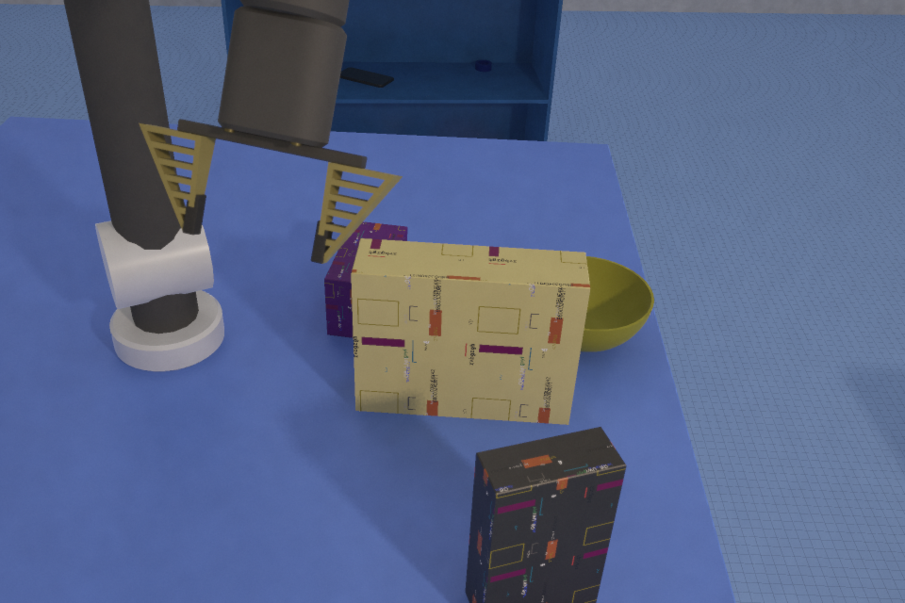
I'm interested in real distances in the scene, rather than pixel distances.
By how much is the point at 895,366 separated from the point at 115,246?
179.3 cm

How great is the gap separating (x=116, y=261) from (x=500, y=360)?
38.3 centimetres

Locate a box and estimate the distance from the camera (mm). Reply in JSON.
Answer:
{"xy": [543, 519], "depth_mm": 622}

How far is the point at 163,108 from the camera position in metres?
0.808

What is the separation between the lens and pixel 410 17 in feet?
8.244

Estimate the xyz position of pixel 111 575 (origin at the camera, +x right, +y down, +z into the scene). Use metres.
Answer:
(-0.278, 0.224, 0.714)

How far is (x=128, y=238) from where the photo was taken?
85.1 centimetres

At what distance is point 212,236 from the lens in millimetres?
1142

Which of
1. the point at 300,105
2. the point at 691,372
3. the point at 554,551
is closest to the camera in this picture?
the point at 300,105

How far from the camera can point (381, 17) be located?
2505 mm

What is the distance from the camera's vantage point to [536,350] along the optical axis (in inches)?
32.50

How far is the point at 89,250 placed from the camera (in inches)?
43.50

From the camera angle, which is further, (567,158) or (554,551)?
(567,158)

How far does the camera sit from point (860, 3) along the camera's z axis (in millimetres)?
4198

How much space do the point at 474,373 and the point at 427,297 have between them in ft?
0.325

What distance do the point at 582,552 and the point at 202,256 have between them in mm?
475

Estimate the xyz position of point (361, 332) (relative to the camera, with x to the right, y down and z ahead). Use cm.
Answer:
(-8.6, 2.9, 82.4)
